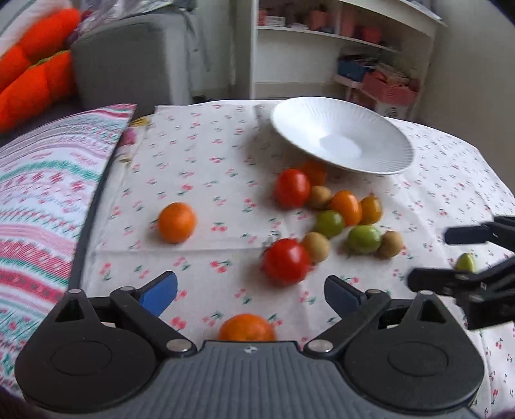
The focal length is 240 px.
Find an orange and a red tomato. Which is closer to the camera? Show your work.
Orange: at (247, 328), depth ≈ 14.6 cm
Red tomato: at (284, 262), depth ≈ 18.7 cm
Comparison: 14.6 < 18.7
Closer: orange
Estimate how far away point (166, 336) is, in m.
0.064
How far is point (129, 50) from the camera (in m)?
0.298
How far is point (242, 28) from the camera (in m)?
0.760
